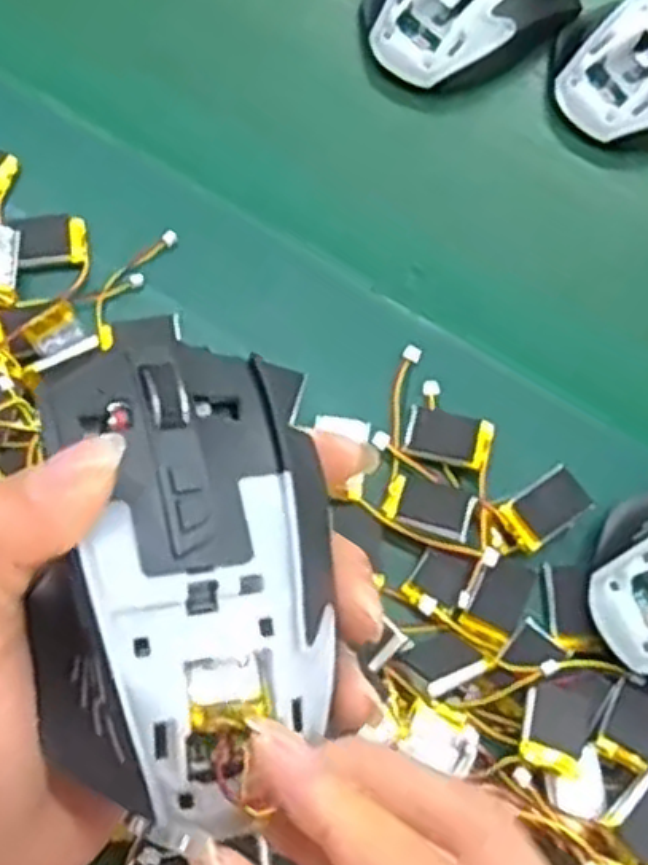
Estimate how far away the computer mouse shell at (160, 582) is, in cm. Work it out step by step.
Opposite edges: (154, 316), (177, 847)
True size ≈ 12.3 cm
Apparent size = sqrt((177 - 154)^2 + (847 - 316)^2) = 531 px
Focal length ≈ 1010 px
Depth = focal length * true size / apparent size = 1010 * 12.3 / 531 = 23.4 cm
